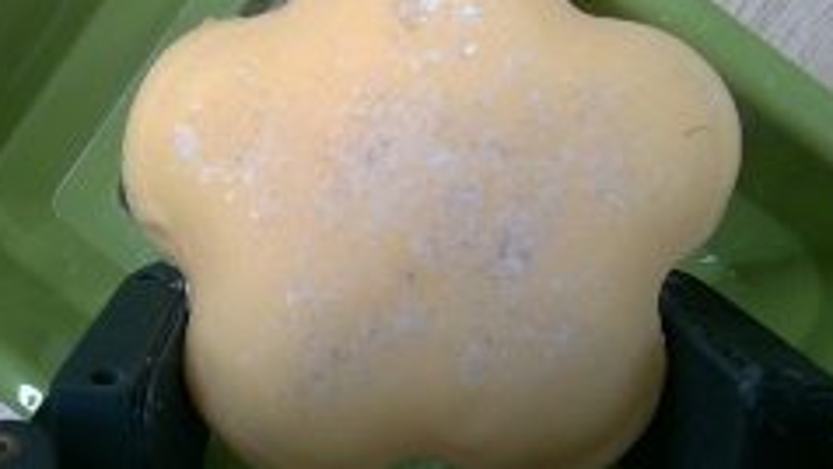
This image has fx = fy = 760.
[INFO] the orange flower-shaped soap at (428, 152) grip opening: 2.3 in
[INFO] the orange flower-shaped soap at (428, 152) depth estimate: 2.7 in
